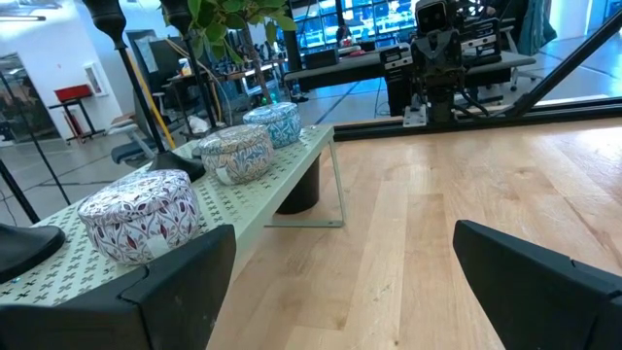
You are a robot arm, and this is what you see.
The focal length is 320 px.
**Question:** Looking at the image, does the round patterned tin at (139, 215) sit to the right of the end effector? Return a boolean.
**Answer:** False

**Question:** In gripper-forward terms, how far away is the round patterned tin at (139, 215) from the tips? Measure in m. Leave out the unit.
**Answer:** 0.050

